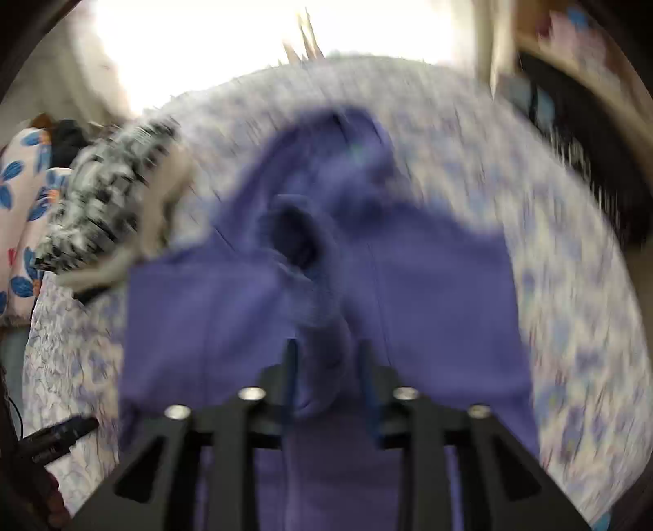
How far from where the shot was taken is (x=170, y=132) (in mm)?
294

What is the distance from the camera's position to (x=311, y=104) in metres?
0.457

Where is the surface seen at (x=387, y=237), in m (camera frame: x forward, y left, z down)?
(0.284, -0.070, -0.051)

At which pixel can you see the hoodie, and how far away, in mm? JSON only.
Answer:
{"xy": [440, 294], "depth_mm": 243}

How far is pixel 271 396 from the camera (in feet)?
0.263

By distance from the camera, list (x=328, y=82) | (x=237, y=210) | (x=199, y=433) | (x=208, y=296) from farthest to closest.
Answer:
(x=328, y=82) > (x=237, y=210) > (x=208, y=296) > (x=199, y=433)

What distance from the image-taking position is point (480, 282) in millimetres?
239

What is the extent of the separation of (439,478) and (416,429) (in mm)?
19

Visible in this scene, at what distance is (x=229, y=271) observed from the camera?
290mm

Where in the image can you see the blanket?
[571,286]

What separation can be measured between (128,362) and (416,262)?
389 mm

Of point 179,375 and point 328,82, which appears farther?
point 328,82

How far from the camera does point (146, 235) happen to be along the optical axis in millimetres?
296

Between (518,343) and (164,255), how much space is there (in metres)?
0.479

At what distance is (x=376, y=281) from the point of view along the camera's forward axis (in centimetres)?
26.2

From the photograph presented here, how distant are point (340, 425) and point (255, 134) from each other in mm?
518

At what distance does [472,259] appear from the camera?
253 millimetres

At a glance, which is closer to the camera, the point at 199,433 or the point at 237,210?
the point at 199,433

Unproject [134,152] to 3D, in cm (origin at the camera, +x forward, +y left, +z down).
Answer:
(26.6, 30.3, -20.2)
